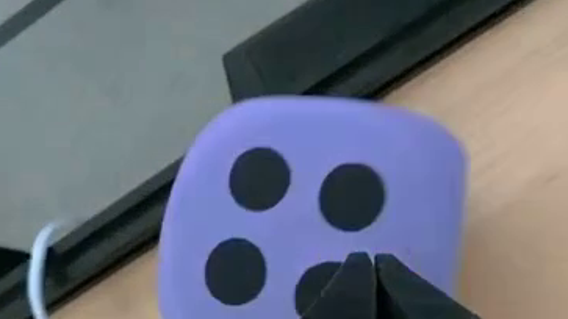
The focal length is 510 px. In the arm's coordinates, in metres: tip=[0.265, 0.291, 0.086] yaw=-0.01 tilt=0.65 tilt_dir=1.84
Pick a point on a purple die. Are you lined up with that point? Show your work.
Purple die: at (291, 211)
Where the gripper would land if it went straight down: (402, 296)
Offset right in the picture: about -0.023 m
Offset up in the picture: about 0.018 m
Picture right, in the arm's axes = (cos(yaw), sin(yaw)) = (cos(-0.01), sin(-0.01)) = (1.000, -0.010)
Picture up, in the arm's axes = (-sin(yaw), cos(yaw)) = (0.010, 1.000)
Move = offset right * picture right + offset up * picture up = -0.023 * (1.000, -0.010) + 0.018 * (0.010, 1.000) = (-0.023, 0.018) m
Target = tip + move = (0.265, 0.291) + (-0.023, 0.018) = (0.242, 0.309) m
Length of the move = sqrt((-0.023)^2 + 0.018^2) = 0.029 m
Lined up (within 0.02 m)? 0.029 >= 0.02, so no
